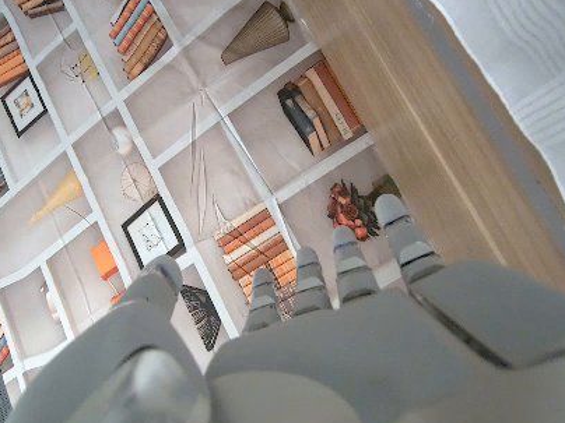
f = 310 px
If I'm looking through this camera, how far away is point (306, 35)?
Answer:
54.5 cm
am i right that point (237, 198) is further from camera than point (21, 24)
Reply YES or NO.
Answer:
NO
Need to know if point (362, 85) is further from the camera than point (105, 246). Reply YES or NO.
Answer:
NO
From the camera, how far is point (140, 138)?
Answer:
55.9 cm
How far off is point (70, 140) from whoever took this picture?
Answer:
58.1 cm
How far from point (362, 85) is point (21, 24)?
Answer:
74.2 cm
